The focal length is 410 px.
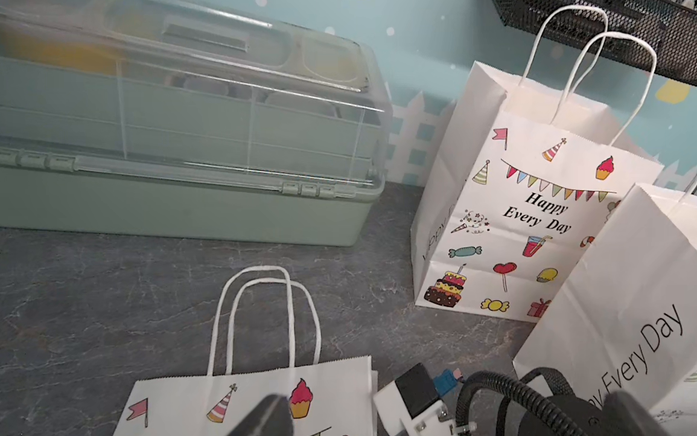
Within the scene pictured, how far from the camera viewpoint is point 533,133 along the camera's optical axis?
1.255 feet

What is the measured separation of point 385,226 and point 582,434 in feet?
1.918

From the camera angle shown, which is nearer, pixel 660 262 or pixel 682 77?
pixel 660 262

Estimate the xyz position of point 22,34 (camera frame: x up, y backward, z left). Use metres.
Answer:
(0.152, -0.416, 0.274)

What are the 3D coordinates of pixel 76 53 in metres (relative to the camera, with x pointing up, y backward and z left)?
(0.142, -0.424, 0.237)

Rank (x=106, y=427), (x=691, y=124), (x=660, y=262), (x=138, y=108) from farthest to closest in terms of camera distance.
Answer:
(x=691, y=124)
(x=138, y=108)
(x=106, y=427)
(x=660, y=262)

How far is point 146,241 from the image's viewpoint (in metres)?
0.560

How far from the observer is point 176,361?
0.455m

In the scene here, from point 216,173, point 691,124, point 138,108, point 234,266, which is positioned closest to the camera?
point 138,108

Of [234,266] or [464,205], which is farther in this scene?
[234,266]

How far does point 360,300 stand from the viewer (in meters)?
0.544

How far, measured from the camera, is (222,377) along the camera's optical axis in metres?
0.438

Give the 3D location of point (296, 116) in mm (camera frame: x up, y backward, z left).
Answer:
(105, -461, 51)

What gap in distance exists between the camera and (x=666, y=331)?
28.0cm

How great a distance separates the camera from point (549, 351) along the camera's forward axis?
1.359 feet

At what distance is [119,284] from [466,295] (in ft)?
1.303

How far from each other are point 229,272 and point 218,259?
0.025m

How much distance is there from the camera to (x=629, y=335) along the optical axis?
31.2 cm

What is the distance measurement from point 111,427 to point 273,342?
0.475ft

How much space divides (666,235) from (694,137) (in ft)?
2.107

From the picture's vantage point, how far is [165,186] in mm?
484

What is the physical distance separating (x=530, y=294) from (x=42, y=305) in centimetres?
53.5
